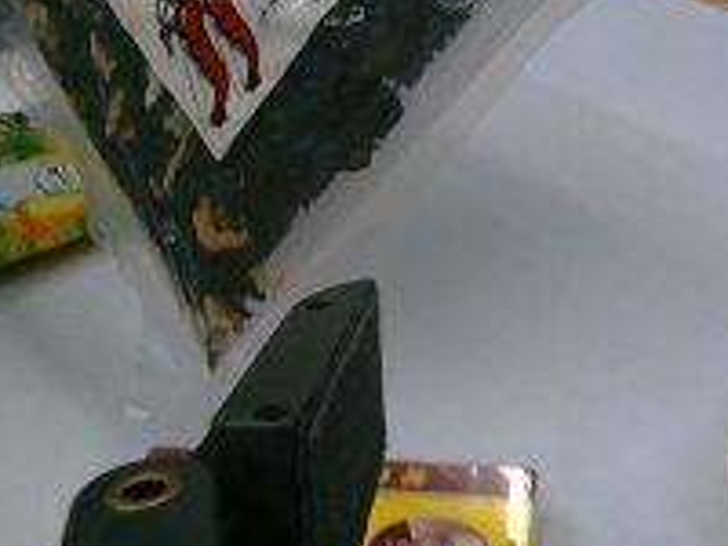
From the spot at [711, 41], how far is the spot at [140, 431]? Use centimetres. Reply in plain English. distance from the spot at [711, 41] to the spot at [140, 431] is roughly 38.9 centimetres
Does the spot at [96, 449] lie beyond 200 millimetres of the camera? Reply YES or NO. YES
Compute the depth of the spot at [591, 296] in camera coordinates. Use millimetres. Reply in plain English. The estimated depth of the spot at [591, 296] from the camera is 303 millimetres.
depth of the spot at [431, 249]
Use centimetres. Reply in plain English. The z-distance from the camera to the spot at [431, 249] is 34.1 centimetres.
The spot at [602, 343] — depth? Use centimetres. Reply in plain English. The spot at [602, 343] has a depth from the camera of 28.3 centimetres.
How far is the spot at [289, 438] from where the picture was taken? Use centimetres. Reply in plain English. The spot at [289, 438] lies at roughly 7.0 centimetres from the camera.
